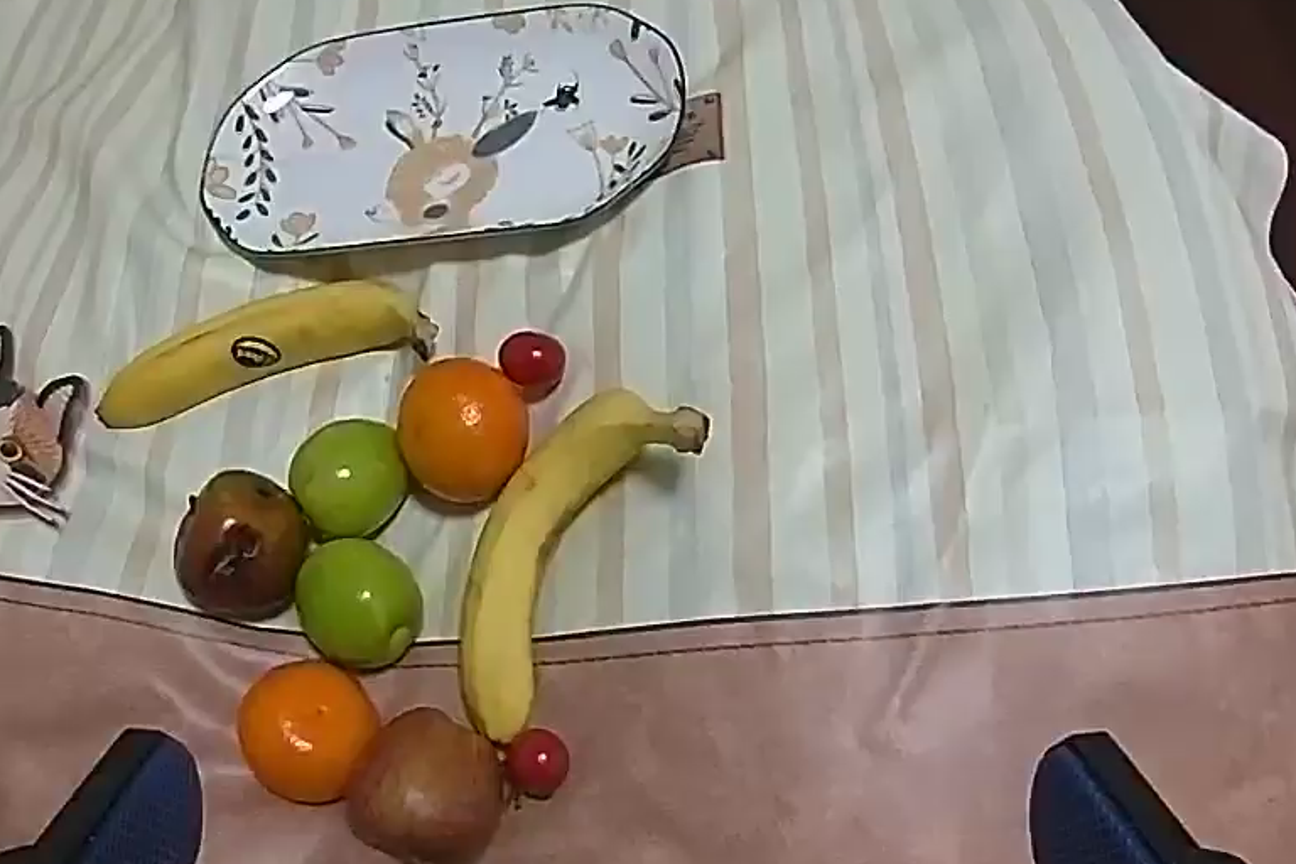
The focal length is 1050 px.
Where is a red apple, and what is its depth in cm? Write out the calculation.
Location: (427, 787)
Edges: (366, 754), (495, 832)
Apparent size = sqrt((495 - 366)**2 + (832 - 754)**2) = 151 px
Actual size ~ 6.3 cm
Distance = focal length * actual size / apparent size = 1050 * 6.3 / 151 = 43.8 cm
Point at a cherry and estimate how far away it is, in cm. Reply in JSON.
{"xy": [540, 761], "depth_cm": 42.1}
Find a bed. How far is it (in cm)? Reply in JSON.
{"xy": [959, 787], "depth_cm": 38.6}
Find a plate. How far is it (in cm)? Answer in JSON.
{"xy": [284, 95], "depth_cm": 58.9}
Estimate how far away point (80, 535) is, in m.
0.480
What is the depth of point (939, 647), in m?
0.402
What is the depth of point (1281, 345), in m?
0.415
